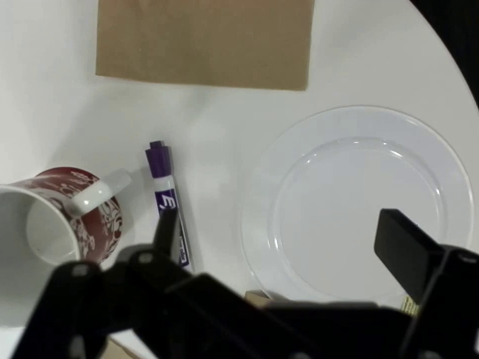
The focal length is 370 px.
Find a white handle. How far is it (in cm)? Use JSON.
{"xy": [113, 182], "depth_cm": 22.4}
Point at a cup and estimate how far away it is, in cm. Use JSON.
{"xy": [39, 222], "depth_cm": 31.0}
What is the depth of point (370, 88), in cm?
29.4
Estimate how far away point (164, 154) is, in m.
0.293
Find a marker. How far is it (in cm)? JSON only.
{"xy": [157, 153], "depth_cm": 29.2}
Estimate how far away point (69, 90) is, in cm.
29.8
